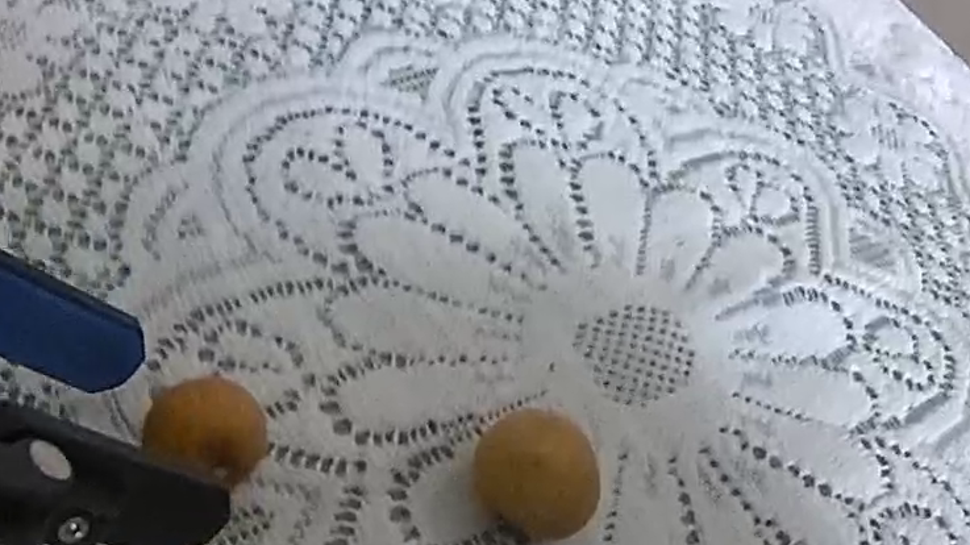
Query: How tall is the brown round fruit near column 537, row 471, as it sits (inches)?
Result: It's 0.9 inches tall.
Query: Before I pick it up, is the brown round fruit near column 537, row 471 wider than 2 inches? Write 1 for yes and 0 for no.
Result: 0
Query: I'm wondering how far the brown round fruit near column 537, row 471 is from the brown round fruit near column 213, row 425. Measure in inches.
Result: approx 2.6 inches
